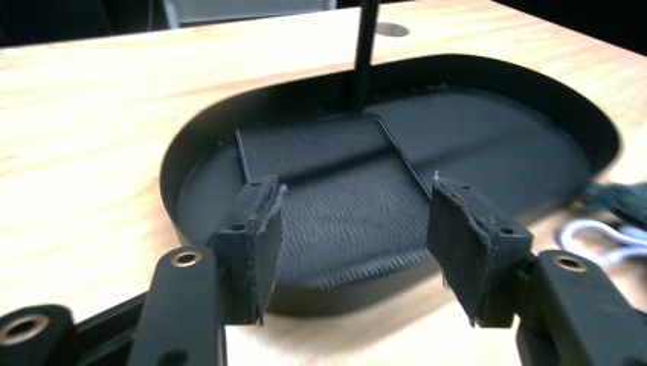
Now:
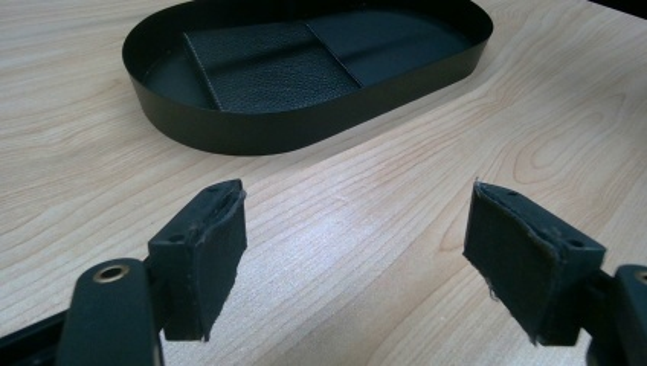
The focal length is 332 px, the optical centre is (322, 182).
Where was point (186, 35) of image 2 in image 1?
[238, 134]
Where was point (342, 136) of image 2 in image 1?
[416, 294]
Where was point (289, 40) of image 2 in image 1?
[357, 144]
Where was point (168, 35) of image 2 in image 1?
[221, 127]
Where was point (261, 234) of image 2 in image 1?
out of view
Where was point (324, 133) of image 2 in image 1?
[394, 293]
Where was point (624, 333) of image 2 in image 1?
on the gripper
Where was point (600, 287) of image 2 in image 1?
on the gripper
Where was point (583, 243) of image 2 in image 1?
on the gripper
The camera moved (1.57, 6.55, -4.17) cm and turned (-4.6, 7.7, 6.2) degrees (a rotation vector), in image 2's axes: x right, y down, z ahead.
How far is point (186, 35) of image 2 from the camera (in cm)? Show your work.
Same point in image 1: (238, 134)
Lens distortion: small
Corrected for the turn = (238, 134) rotated by (4.6, -7.7, -6.2) degrees = (180, 116)
Disparity in y = 116 − 35 = 81 px
Pixels from centre = 116 − 182 = -66 px
Depth = (focal length × move down − pixels from centre × move ahead) / disparity = (332 × 6.55 − (-66) × (-4.17)) / 81 = (2174.6 − 275.22) / 81 = 1899.38 / 81 = 23.4 cm
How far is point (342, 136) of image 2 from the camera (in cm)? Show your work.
Same point in image 1: (416, 294)
Lens distortion: small
Corrected for the turn = (416, 294) rotated by (4.6, -7.7, -6.2) degrees = (377, 254)
Disparity in y = 254 − 136 = 118 px
Pixels from centre = 254 − 182 = 72 px
Depth = (focal length × move down − pixels from centre × move ahead) / disparity = (332 × 6.55 − 72 × (-4.17)) / 118 = (2174.6 − (-300.24)) / 118 = 2474.84 / 118 = 21.0 cm
